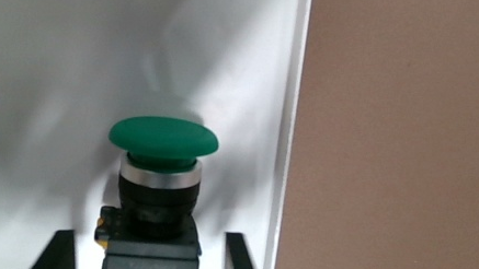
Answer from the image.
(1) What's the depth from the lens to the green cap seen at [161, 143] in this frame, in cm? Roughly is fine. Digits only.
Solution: 16
